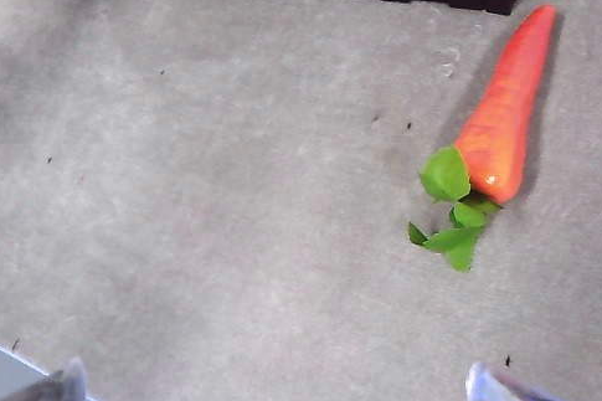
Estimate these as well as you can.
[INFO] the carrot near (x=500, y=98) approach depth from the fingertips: 22.8 cm.
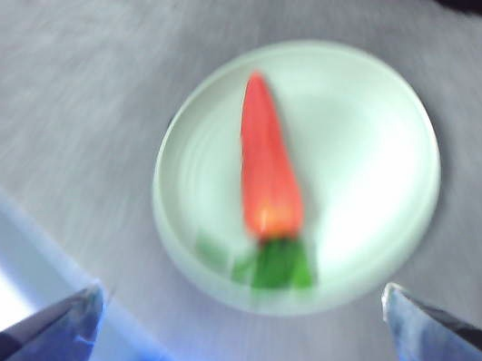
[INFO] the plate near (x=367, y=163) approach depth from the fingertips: 17.3 cm.
